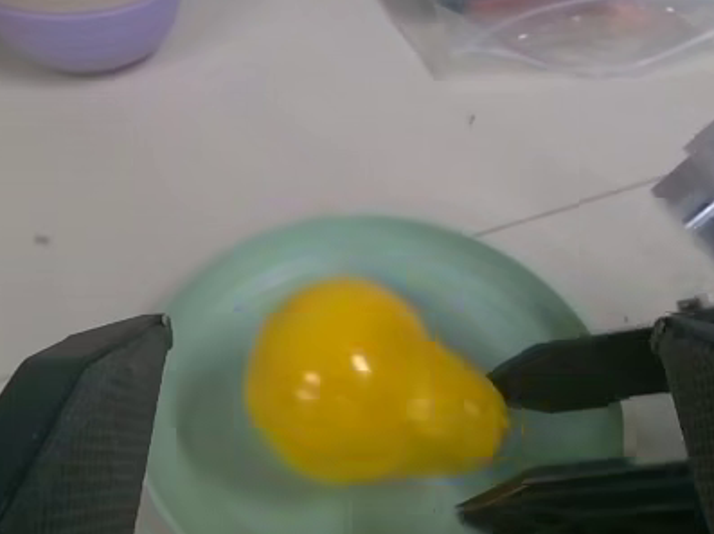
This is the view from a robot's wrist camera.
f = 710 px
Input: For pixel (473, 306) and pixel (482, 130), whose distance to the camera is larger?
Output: Pixel (482, 130) is the more distant one.
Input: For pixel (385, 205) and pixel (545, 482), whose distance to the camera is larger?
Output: Pixel (385, 205) is the more distant one.
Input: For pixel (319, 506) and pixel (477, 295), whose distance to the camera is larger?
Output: Pixel (477, 295) is the more distant one.
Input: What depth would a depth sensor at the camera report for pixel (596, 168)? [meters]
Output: 0.422 m, roughly.
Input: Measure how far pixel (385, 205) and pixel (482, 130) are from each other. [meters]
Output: Looks like 0.101 m.
